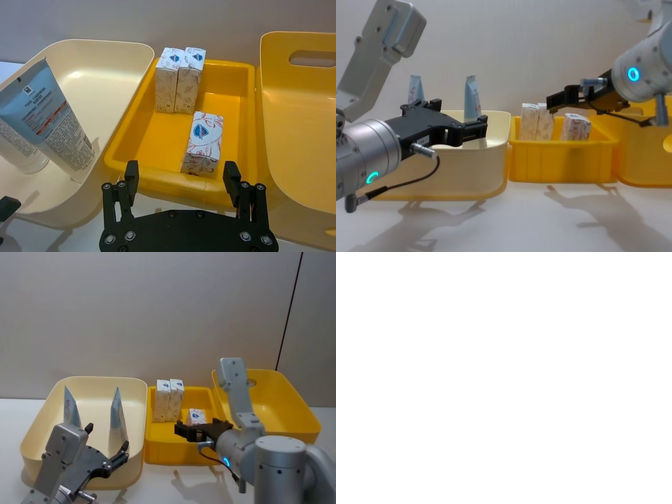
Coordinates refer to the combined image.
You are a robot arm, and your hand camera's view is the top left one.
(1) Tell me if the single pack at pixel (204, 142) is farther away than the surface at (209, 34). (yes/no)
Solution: No.
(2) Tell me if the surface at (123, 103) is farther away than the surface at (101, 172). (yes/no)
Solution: Yes.
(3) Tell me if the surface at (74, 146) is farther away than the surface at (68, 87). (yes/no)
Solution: No.
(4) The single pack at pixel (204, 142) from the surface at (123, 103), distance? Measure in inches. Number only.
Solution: 9.8
